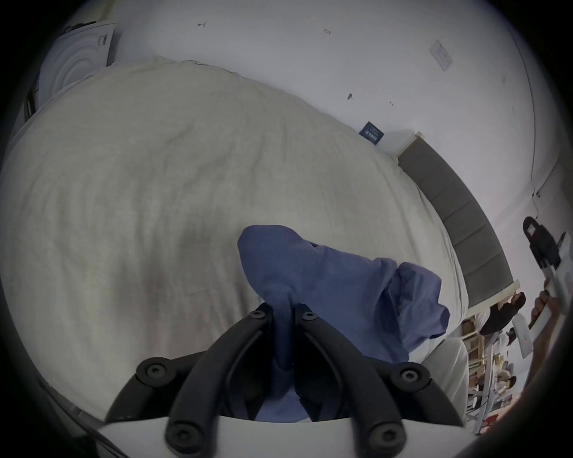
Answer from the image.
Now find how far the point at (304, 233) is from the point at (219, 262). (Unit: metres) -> ~0.112 meters
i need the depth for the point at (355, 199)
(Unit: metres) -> ~0.336 meters
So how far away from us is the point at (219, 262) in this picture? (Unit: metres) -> ~0.144 meters
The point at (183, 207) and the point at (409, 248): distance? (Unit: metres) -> ~0.494 meters
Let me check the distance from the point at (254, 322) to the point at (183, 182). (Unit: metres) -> ~0.166 meters
